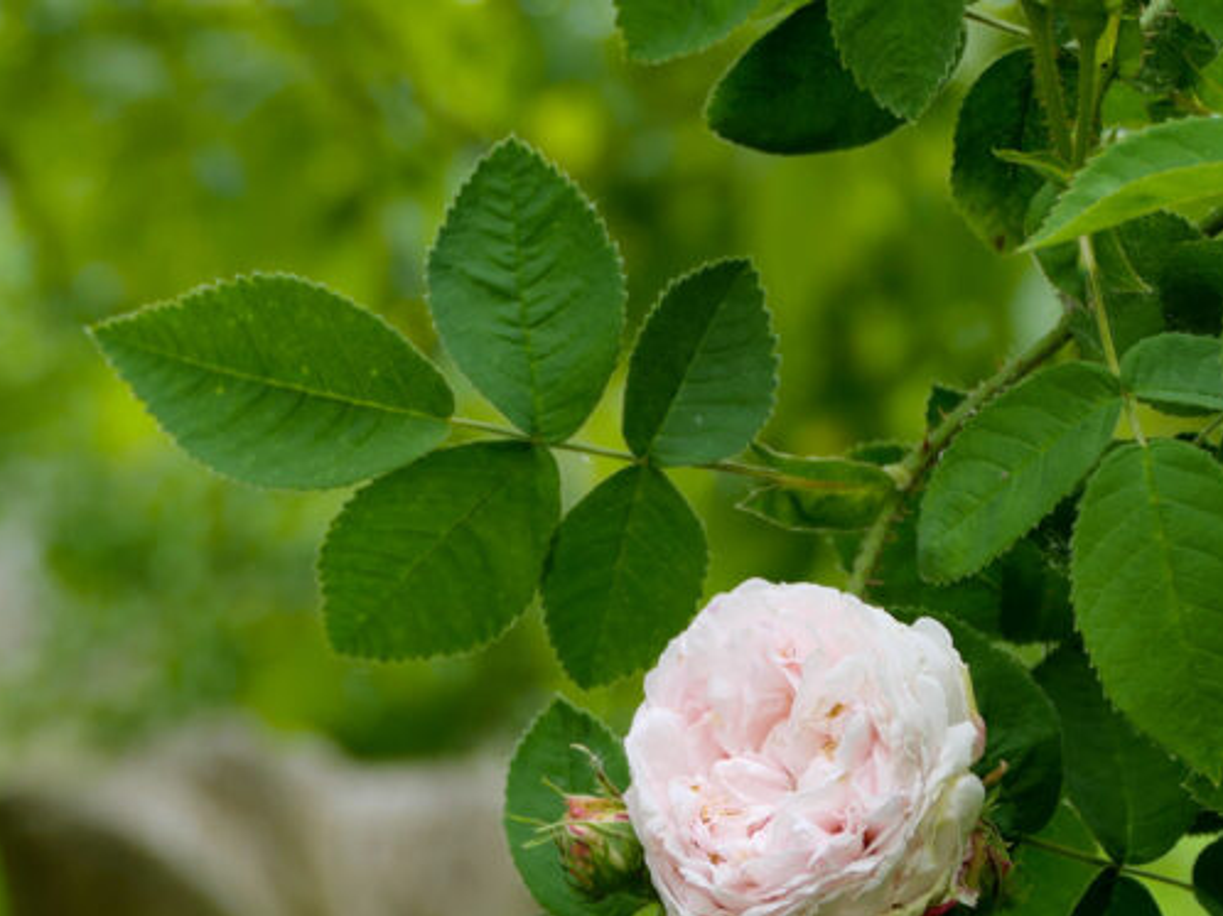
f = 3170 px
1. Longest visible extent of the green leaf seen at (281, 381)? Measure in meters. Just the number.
0.058
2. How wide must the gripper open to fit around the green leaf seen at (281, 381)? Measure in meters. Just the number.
0.033
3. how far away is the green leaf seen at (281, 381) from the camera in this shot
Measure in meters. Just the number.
0.501
